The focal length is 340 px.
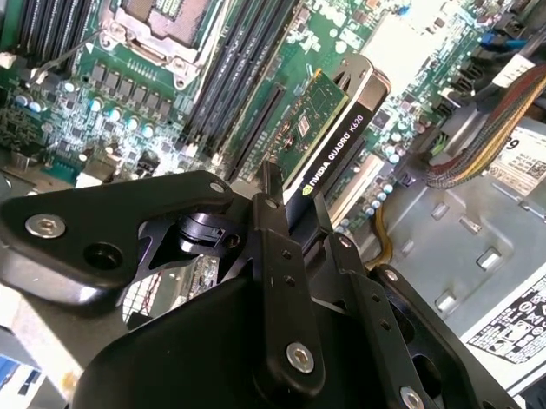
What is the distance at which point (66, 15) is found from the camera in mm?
231

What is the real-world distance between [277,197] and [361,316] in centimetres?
5.8

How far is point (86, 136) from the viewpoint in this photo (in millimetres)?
273

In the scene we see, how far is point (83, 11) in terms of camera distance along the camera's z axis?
231 mm

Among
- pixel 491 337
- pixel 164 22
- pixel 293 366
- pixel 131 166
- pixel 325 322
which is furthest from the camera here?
pixel 131 166

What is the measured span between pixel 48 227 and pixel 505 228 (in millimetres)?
234

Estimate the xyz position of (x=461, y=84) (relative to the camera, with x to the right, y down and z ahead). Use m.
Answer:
(0.149, -0.095, 0.269)

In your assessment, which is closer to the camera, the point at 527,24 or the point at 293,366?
the point at 293,366

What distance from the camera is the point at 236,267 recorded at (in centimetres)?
10.1

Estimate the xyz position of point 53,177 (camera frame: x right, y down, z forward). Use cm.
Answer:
(-17.8, -2.2, 27.5)

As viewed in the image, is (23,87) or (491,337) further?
(23,87)

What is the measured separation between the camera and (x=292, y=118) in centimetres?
15.8

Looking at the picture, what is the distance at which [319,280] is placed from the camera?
11.3 cm

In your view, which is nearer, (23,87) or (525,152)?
(525,152)

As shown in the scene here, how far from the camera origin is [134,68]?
251 millimetres

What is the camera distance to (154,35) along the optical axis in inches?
9.45

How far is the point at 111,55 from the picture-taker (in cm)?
24.6

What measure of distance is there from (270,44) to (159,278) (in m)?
0.188

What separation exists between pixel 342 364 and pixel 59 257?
0.198 feet

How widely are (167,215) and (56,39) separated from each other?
8.78 inches

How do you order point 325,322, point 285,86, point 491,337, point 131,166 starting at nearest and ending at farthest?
point 325,322 < point 491,337 < point 285,86 < point 131,166

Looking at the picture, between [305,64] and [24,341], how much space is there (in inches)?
9.71

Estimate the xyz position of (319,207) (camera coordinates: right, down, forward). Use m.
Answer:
(0.018, 0.001, 0.135)
